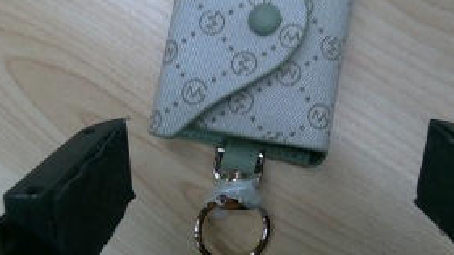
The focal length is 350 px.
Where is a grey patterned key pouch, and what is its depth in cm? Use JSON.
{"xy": [262, 33], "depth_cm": 11.6}
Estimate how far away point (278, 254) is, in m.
0.135
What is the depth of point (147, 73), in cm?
14.1
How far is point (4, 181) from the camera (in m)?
0.138
